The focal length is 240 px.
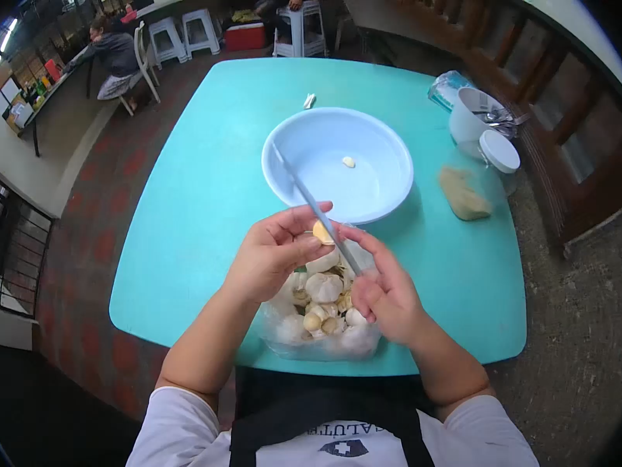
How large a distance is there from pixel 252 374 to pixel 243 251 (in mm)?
296

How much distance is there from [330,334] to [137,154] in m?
1.849

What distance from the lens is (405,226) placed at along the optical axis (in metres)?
0.412

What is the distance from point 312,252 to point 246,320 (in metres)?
0.116

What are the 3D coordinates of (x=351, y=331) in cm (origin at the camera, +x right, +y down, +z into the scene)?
(5.4, 12.7, 28.9)

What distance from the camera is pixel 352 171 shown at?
1.560ft

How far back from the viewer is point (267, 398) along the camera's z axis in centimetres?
36.3

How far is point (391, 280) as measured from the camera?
0.747ft

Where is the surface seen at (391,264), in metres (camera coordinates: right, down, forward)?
(0.081, 0.030, 0.229)

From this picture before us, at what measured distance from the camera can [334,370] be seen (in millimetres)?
325

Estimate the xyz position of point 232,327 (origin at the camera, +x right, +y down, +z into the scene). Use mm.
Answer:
(-91, 109, 252)

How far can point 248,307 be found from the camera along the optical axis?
255 millimetres

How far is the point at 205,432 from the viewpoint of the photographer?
18.0cm

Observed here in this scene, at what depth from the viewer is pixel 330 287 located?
315 mm

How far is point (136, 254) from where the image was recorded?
1.220ft
